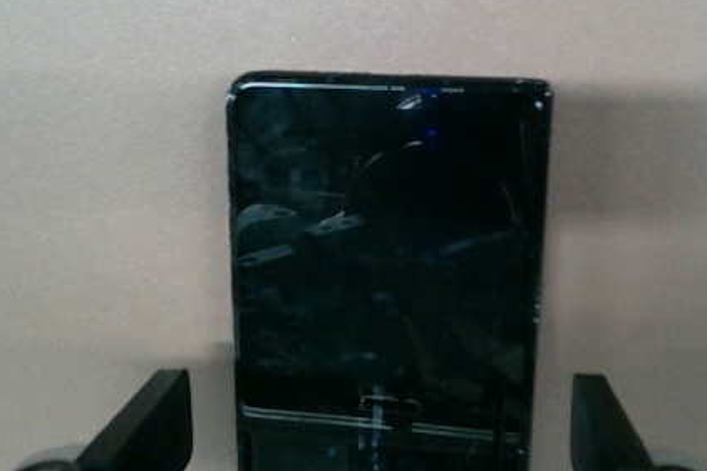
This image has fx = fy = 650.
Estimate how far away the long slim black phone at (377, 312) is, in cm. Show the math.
Real span ~ 6.8 cm
Edge pixels: (235, 312), (536, 312)
Span in the image = 536 - 235 = 301 px
Depth = focal length * real span / span in the image = 650 * 6.8 / 301 = 14.7 cm
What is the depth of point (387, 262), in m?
0.144
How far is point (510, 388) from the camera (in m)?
0.148
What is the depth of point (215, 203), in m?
0.157
